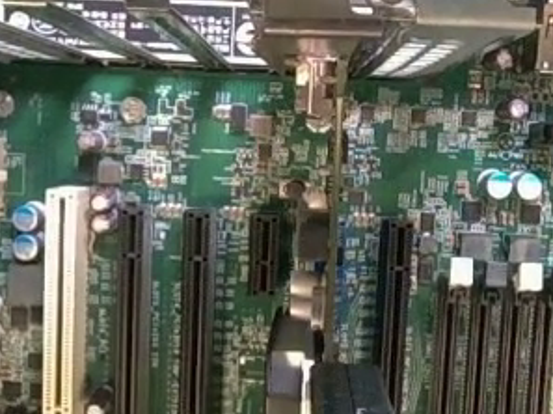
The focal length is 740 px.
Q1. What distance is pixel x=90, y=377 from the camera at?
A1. 23.5cm

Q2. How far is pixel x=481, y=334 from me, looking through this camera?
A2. 22.9cm

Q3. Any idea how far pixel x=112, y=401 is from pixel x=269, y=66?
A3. 11.7cm

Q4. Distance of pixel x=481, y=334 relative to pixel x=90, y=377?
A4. 12.4cm

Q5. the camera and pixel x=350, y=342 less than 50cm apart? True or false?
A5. true

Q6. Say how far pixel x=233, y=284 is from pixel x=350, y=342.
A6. 4.2cm

